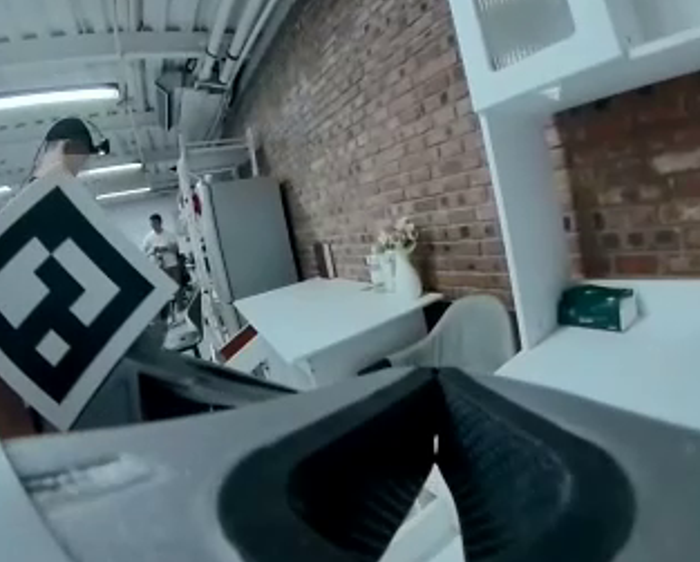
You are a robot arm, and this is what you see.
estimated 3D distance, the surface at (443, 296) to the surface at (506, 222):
0.8 m
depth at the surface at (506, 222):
0.6 m
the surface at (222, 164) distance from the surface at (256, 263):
1.2 m
